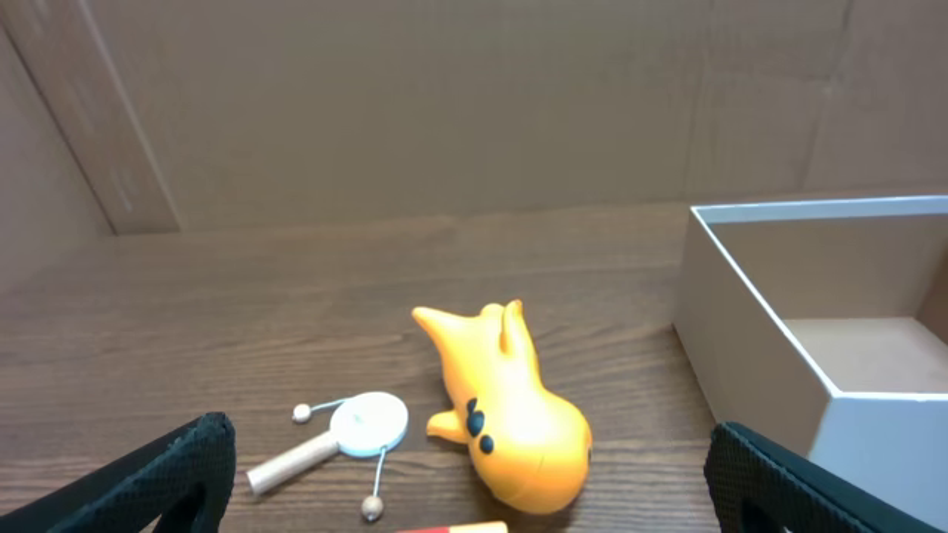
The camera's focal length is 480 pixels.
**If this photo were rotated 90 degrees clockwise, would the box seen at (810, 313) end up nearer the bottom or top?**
Bottom.

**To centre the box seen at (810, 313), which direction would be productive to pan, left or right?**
Right.

